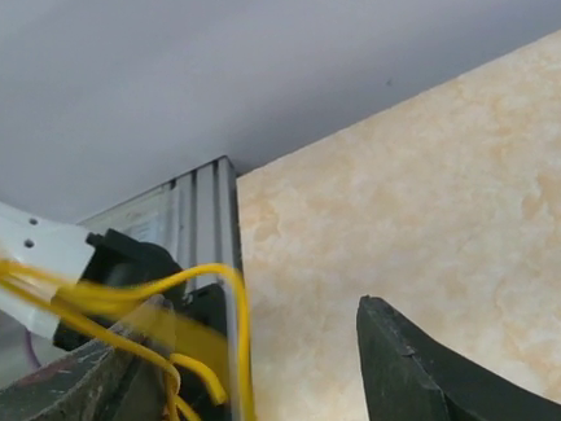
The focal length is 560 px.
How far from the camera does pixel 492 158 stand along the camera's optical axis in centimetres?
48.9

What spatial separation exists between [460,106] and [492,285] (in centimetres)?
22.3

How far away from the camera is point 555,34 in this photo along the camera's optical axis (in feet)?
1.877

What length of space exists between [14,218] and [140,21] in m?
0.299

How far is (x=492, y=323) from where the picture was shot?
0.380m

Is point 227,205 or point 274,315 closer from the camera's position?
point 274,315

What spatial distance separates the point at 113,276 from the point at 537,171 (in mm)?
340

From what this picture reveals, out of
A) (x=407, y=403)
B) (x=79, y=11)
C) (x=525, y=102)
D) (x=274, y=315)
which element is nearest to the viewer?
(x=407, y=403)

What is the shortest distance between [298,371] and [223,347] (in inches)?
2.95

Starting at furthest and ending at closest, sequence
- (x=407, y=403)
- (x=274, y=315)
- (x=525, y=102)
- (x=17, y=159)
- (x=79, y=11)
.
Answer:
1. (x=17, y=159)
2. (x=79, y=11)
3. (x=525, y=102)
4. (x=274, y=315)
5. (x=407, y=403)

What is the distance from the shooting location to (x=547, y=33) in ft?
2.061

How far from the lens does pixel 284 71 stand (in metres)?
0.629

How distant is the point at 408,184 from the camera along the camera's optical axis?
1.687 feet

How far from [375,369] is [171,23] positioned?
0.532 metres

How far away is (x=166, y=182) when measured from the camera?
2.315 ft

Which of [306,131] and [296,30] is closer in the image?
[296,30]

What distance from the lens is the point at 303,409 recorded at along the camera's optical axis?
398 millimetres

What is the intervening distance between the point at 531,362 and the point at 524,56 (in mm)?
347

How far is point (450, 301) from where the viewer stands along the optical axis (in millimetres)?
408

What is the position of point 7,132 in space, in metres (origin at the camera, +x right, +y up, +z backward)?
(-0.312, 0.088, -0.641)

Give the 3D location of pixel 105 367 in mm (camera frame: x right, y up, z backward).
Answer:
(-30, -27, -94)

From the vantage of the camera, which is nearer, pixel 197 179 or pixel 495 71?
pixel 495 71

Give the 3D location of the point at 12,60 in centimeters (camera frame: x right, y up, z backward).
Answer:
(-28.1, 15.7, -59.2)
